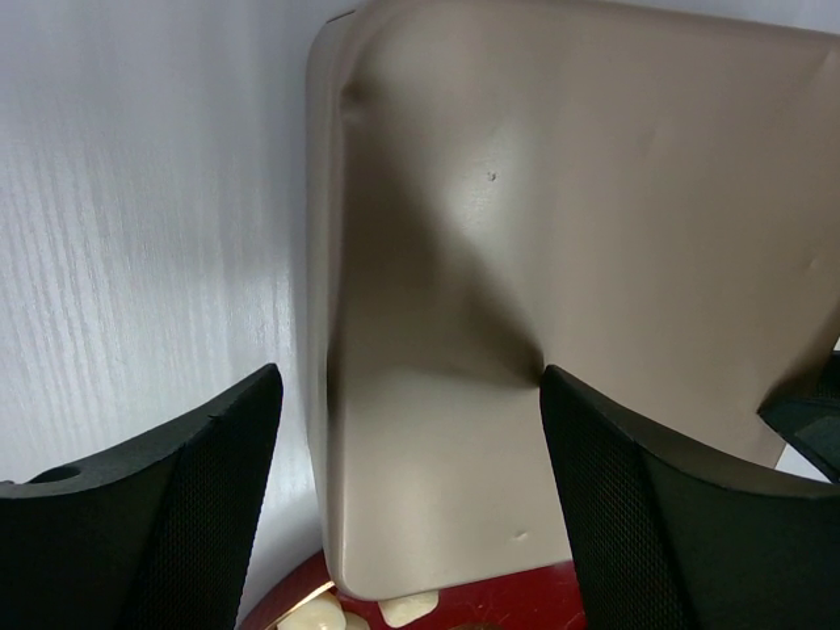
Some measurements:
(1) Is the lid at x=525, y=197 to the gripper's left or to its right?
Solution: Right.
(2) From the fingertips, how far forward (along the gripper axis) is the lid at x=525, y=197? Give it in m. No need to be exact.
Solution: 0.02m.
